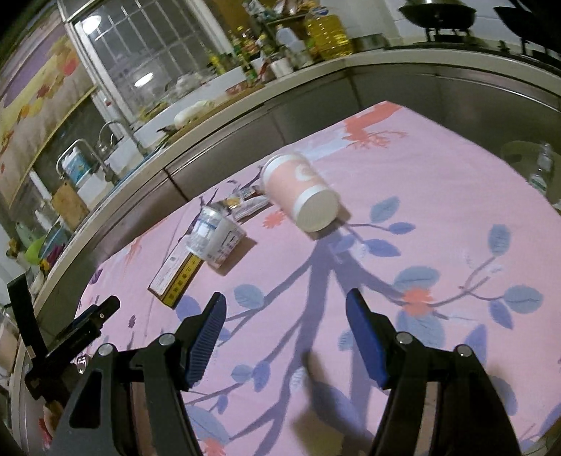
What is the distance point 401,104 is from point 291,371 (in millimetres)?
796

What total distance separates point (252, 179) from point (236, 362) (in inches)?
12.83

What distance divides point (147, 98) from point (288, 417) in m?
1.412

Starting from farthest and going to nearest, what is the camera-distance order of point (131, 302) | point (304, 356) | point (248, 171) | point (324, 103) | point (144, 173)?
point (324, 103)
point (144, 173)
point (248, 171)
point (131, 302)
point (304, 356)

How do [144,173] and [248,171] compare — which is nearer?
[248,171]

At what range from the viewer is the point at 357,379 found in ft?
0.425

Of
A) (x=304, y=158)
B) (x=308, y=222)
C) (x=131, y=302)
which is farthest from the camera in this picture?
(x=131, y=302)

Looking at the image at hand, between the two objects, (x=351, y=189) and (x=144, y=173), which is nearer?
(x=351, y=189)

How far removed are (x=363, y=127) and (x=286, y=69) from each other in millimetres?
690

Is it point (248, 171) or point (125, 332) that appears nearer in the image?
point (125, 332)

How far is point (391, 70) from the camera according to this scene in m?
0.516

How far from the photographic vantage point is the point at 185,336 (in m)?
0.076

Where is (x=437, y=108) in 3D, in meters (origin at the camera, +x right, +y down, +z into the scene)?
(0.459, -0.362, 0.465)

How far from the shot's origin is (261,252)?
265 millimetres

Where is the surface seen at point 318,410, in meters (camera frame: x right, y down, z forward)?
(0.028, 0.136, 0.124)

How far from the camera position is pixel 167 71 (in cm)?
93.7

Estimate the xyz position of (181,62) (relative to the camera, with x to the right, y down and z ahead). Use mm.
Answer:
(-587, -987, 952)

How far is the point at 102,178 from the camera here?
893mm

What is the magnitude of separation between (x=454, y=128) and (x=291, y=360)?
707mm

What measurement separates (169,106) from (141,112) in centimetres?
17.0

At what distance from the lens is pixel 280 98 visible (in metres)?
0.656

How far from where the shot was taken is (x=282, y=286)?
21.8 cm

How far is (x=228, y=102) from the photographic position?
665mm
